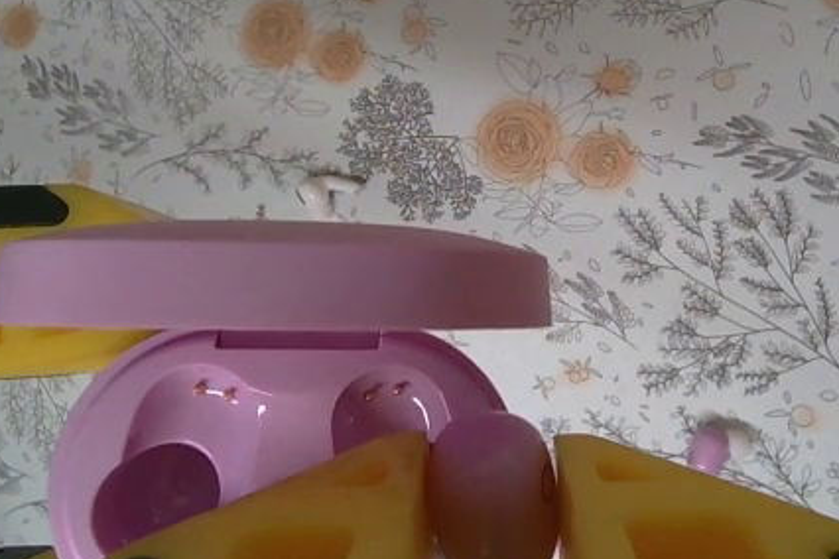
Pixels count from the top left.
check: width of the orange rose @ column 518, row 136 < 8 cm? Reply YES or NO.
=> YES.
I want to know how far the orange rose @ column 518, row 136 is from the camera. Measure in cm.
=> 36.9 cm.
